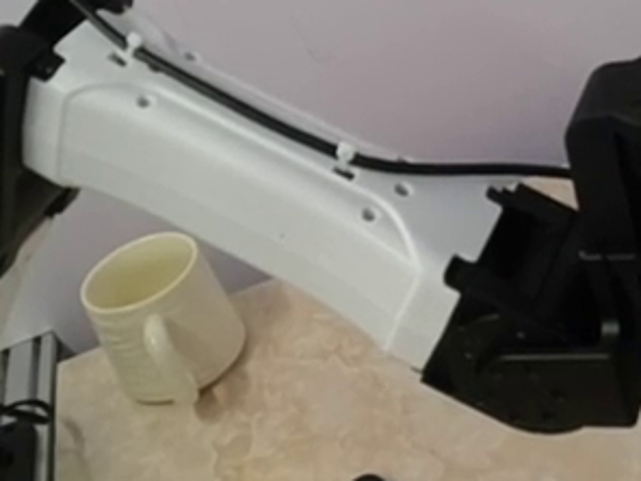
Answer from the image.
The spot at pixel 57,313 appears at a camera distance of 93cm.
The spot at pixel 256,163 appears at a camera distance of 39cm.
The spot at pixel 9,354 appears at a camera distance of 93cm.
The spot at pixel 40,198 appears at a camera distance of 45cm.
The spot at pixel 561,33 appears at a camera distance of 88cm.
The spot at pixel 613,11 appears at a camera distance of 88cm.
